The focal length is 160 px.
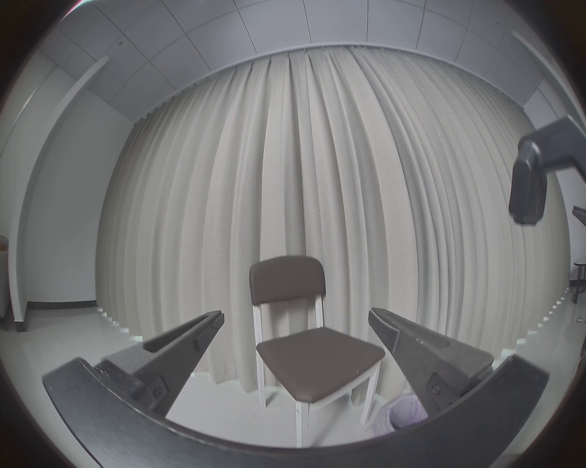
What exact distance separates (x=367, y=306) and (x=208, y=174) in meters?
1.129

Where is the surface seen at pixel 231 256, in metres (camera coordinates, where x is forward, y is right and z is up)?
(0.791, -0.316, -0.116)

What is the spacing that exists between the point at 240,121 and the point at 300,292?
3.872 ft

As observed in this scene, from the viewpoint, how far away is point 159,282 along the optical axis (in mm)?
899

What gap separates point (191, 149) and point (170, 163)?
23.7 centimetres

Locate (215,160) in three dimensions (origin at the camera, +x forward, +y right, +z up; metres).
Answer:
(0.909, -0.498, 0.481)

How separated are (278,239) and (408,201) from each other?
2.138 ft

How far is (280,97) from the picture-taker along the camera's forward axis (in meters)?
0.967

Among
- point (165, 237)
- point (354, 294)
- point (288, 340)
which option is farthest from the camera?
point (165, 237)

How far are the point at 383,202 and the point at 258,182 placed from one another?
2.233ft

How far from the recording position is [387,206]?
69.6 centimetres

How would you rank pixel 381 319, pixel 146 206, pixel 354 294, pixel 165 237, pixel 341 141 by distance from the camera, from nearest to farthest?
pixel 381 319 < pixel 354 294 < pixel 341 141 < pixel 165 237 < pixel 146 206

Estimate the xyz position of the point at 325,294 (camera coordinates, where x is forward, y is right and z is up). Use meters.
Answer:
(0.789, 0.177, -0.314)

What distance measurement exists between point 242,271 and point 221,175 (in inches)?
22.85

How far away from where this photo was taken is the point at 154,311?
85.3 cm

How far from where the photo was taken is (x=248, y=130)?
35.23 inches

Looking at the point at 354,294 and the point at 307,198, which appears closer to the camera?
the point at 354,294

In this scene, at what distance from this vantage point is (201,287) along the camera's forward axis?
2.622ft

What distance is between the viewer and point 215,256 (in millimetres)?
806

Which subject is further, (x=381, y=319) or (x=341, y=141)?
(x=341, y=141)

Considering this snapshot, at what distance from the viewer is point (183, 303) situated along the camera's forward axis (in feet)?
2.616

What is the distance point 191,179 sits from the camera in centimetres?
93.0

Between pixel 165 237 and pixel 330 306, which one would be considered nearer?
pixel 330 306
